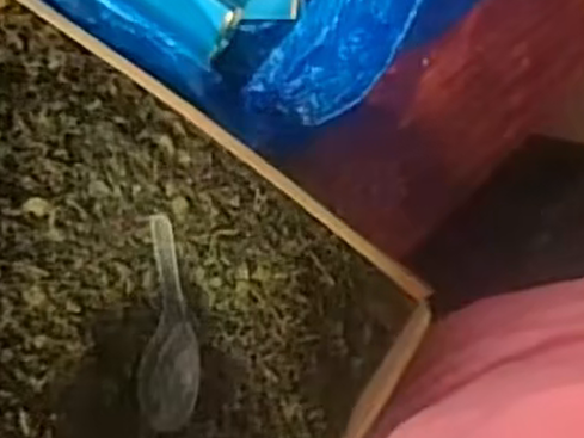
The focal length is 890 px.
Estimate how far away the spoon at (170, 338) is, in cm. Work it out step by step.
Opposite edges: (168, 217), (152, 432)
Real size parallel to the image plane ≈ 10.8 cm
Apparent size = √((168 − 152)² + (432 − 217)²) = 216 px
Depth = focal length × real size ÷ apparent size = 890 × 10.8 ÷ 216 = 44.5 cm
